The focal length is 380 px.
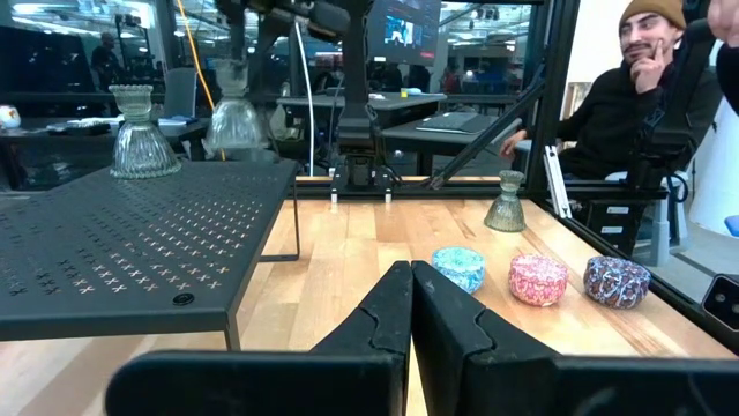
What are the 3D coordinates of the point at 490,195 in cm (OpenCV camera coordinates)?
(24.4, -3.3, 77.8)

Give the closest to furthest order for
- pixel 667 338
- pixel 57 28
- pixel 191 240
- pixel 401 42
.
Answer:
pixel 191 240 < pixel 667 338 < pixel 401 42 < pixel 57 28

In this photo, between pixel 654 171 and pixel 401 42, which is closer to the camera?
pixel 654 171

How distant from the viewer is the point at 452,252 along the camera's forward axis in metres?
0.457

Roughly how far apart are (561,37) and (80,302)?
77.6 cm

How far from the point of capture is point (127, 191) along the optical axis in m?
0.350

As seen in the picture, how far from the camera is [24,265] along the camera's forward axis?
215 mm

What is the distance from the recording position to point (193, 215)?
297 mm

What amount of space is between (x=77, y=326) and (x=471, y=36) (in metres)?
3.513

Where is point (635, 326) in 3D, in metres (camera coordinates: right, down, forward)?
(0.275, 0.120, 0.387)

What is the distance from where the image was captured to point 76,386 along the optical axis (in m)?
0.304

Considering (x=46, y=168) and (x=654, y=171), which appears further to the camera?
(x=46, y=168)

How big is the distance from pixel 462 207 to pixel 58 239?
2.027 feet

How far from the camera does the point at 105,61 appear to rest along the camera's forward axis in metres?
3.120

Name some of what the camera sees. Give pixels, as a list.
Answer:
- seated person (629, 87)

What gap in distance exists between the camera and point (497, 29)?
3.141 meters

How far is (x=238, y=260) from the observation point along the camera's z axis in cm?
22.3

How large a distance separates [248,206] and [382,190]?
0.449m
